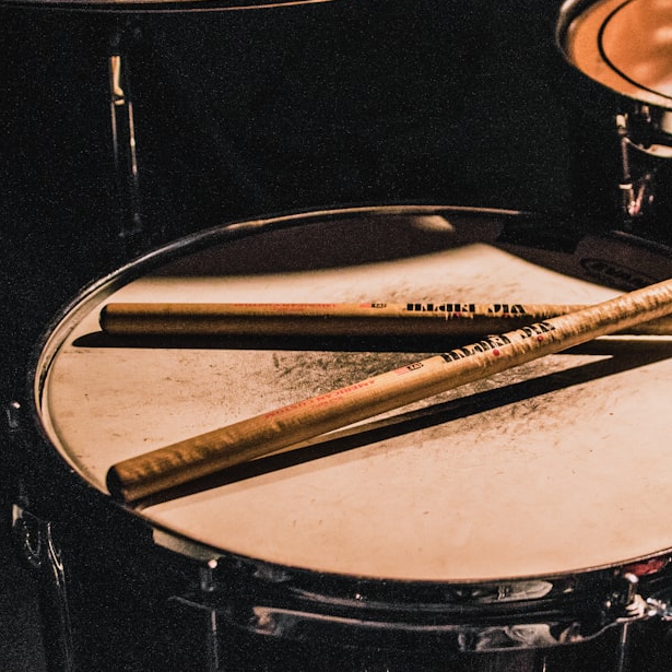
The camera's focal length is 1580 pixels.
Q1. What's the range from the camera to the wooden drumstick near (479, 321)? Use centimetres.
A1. 76.0

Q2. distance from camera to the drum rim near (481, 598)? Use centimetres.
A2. 63.0

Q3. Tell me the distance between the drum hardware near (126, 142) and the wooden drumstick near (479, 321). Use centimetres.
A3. 34.9

